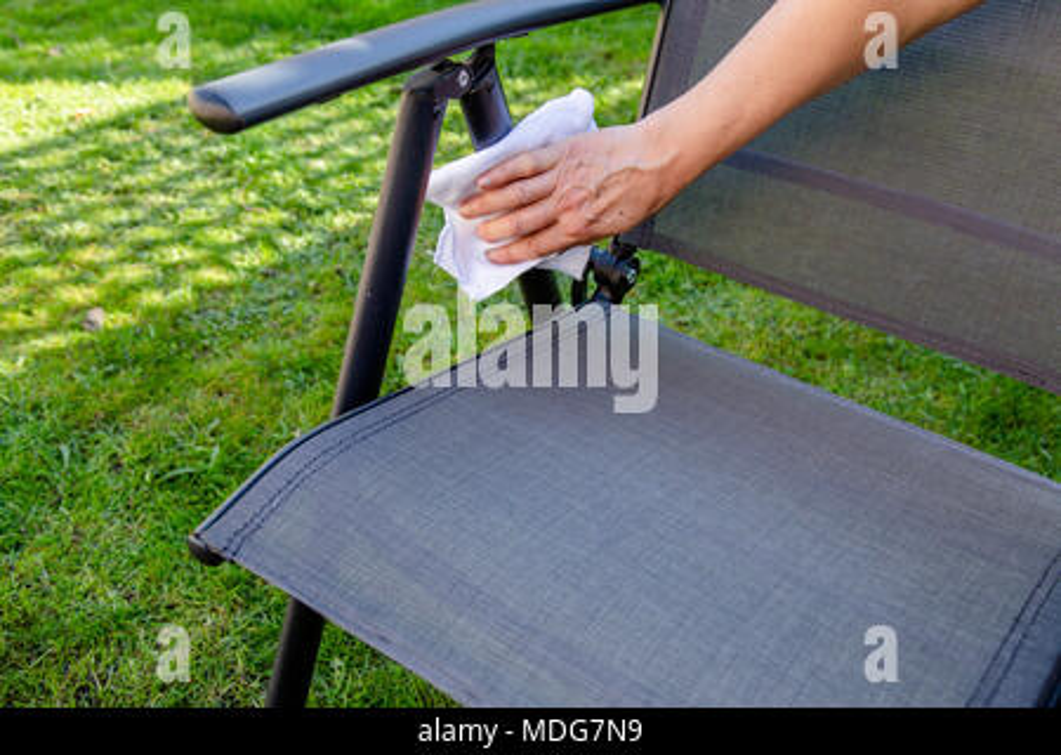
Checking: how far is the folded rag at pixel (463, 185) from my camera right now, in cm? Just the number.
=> 107.7
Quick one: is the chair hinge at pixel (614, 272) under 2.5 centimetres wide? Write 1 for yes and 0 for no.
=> 0
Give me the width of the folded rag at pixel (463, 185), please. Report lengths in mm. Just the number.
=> 126
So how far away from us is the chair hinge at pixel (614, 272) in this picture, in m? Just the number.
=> 1.217
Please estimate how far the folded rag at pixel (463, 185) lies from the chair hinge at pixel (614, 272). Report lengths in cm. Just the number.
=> 19.2
